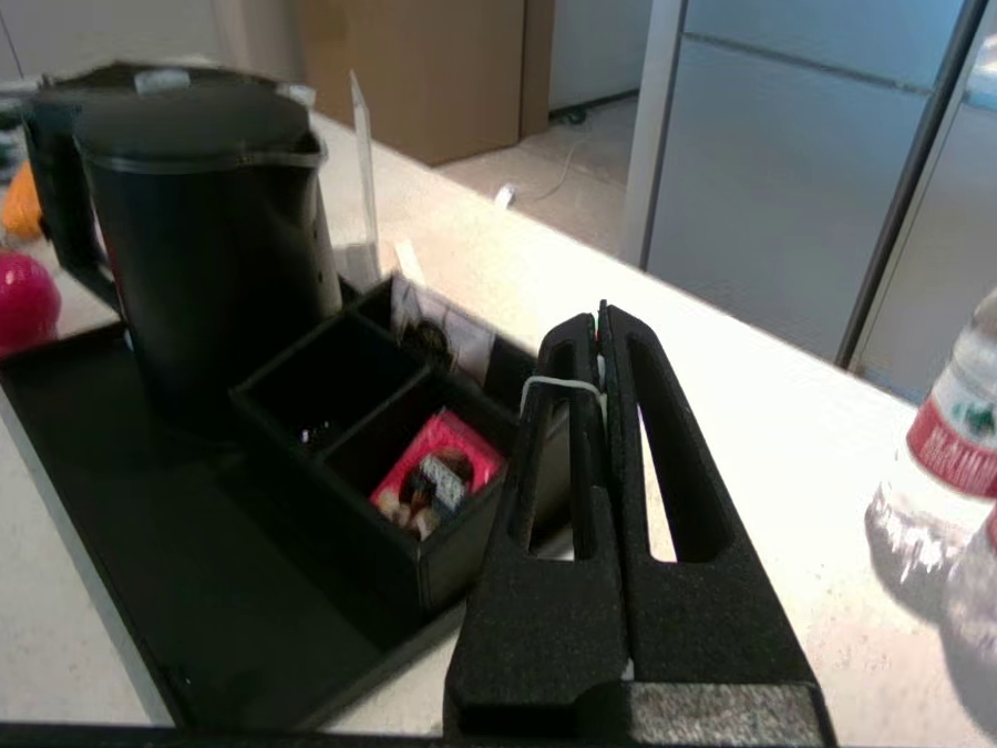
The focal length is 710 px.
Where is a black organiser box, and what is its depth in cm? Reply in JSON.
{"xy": [338, 402], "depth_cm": 45.1}
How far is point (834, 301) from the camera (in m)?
1.546
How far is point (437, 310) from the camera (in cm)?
41.4
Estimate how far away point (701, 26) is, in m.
1.580
